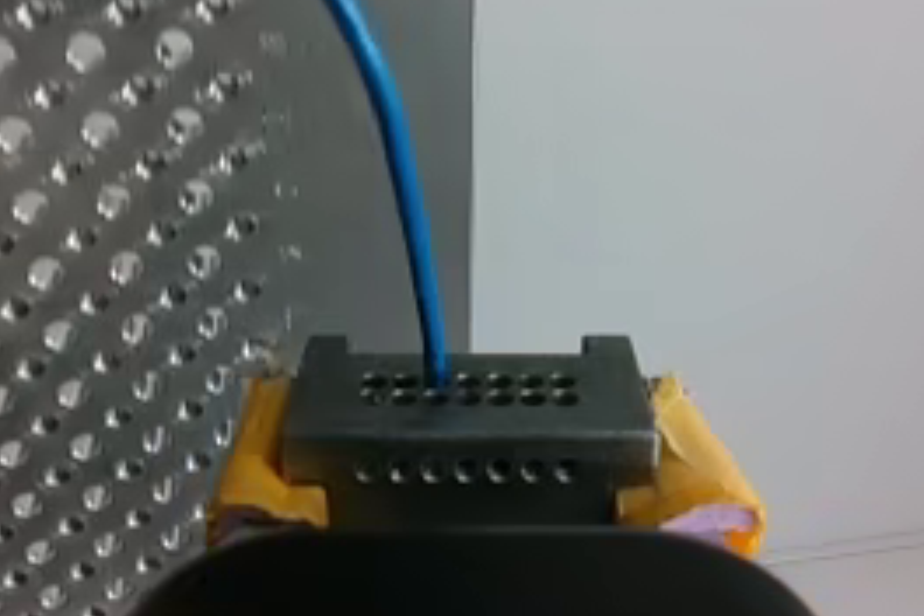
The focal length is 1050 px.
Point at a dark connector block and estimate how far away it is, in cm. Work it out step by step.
Location: (509, 449)
Endpoints: (285, 432), (656, 432)
Apparent size = 656 - 285 = 371 px
Real size ≈ 4.1 cm
Depth = focal length · real size / apparent size = 1050 · 4.1 / 371 = 11.6 cm
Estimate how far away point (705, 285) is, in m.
1.137
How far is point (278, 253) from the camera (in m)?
0.285
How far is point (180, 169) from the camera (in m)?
0.268
